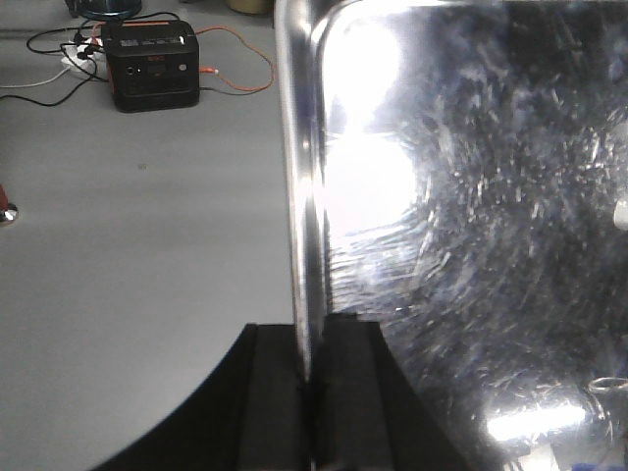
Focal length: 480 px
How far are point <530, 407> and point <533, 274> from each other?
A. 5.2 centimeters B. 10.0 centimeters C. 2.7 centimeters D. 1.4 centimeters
A. 5.2 centimeters
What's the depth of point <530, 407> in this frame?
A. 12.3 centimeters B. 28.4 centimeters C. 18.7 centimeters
C. 18.7 centimeters
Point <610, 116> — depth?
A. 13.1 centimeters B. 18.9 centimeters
B. 18.9 centimeters
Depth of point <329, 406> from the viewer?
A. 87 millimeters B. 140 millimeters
A. 87 millimeters
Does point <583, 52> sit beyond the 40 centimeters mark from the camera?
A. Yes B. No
B. No
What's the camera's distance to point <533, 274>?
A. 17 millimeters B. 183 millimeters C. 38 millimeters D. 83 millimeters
B. 183 millimeters
